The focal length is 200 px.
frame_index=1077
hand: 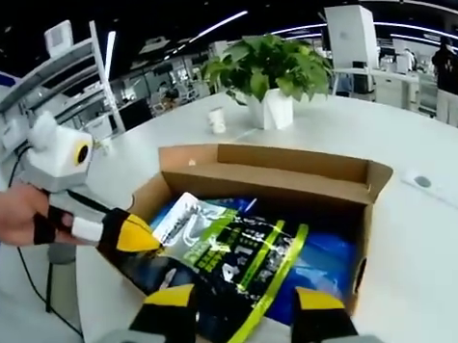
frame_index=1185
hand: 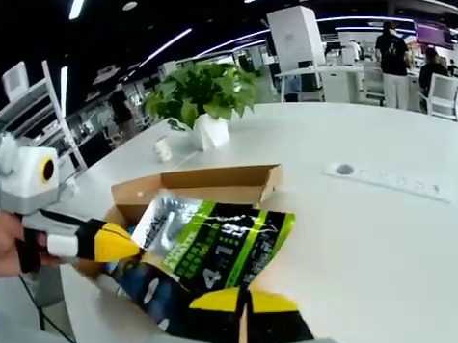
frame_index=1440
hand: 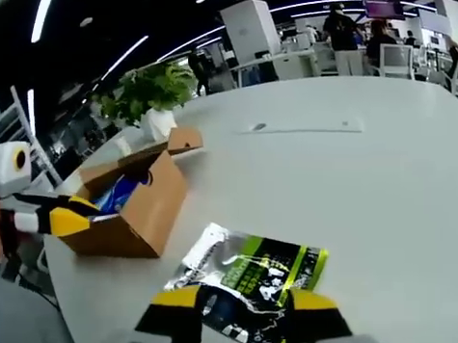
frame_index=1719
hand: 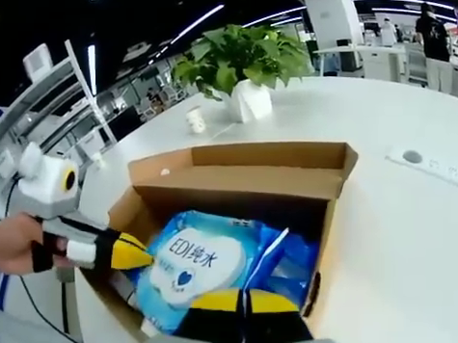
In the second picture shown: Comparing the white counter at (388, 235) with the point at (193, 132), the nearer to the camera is the white counter at (388, 235).
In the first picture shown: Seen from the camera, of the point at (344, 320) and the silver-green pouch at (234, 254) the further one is the silver-green pouch at (234, 254).
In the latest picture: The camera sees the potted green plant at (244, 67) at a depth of 18.6 inches.
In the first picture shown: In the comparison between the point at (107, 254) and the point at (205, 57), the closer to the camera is the point at (107, 254).
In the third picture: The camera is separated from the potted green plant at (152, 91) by 26.0 inches.
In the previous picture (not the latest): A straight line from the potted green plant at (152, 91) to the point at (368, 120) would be 26.5 inches long.
